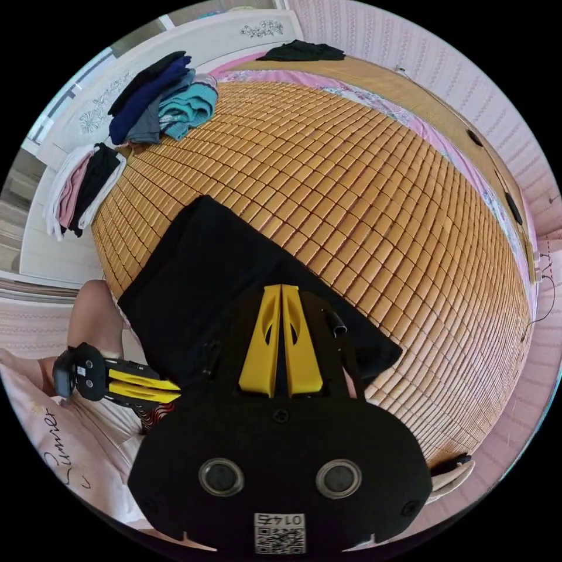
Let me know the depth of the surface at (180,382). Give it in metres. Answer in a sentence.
The surface at (180,382) appears at a camera distance of 0.217 m.

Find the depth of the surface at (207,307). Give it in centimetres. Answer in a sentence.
From the lens, the surface at (207,307) is about 21.6 cm away.

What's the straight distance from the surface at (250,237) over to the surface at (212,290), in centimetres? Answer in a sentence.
The distance of the surface at (250,237) from the surface at (212,290) is about 9.0 cm.

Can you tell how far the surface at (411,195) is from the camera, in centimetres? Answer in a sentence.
The depth of the surface at (411,195) is 20.4 cm.

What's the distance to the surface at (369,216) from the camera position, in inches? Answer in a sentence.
From where the picture was taken, the surface at (369,216) is about 8.3 in away.

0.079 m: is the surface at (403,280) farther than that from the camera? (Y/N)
Y

